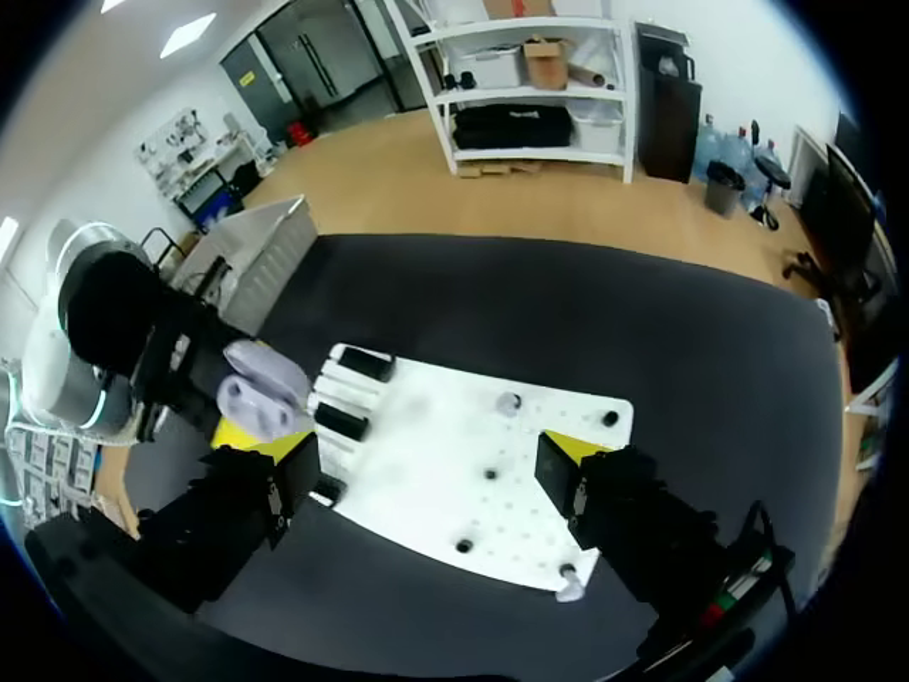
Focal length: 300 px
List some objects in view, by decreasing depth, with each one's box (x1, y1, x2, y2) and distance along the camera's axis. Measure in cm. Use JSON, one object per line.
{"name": "black bag", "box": [453, 104, 572, 149], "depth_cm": 153.1}
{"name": "white metal shelf", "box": [453, 146, 625, 166], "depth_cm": 143.8}
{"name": "white metal shelf", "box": [435, 82, 625, 105], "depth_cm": 105.2}
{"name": "white perforated board", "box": [310, 358, 633, 591], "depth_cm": 22.1}

